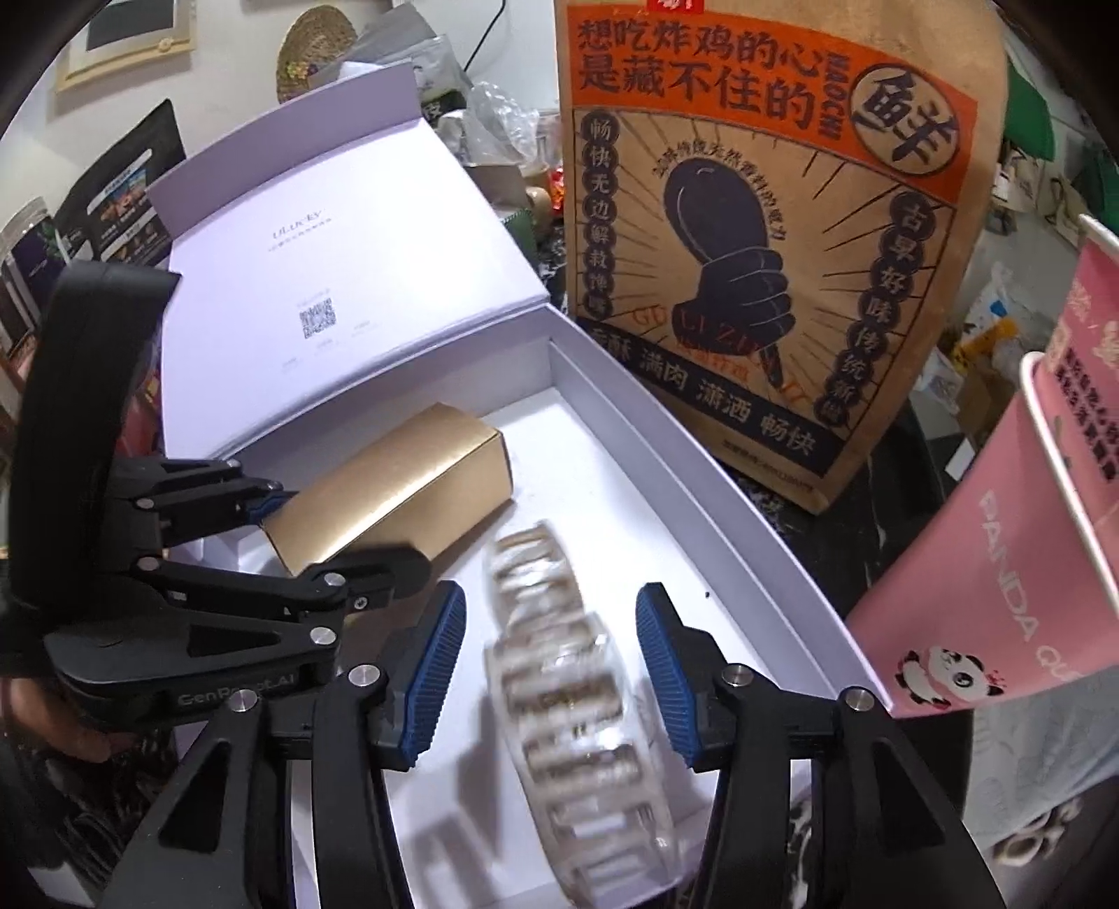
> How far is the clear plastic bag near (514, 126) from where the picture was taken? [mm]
276
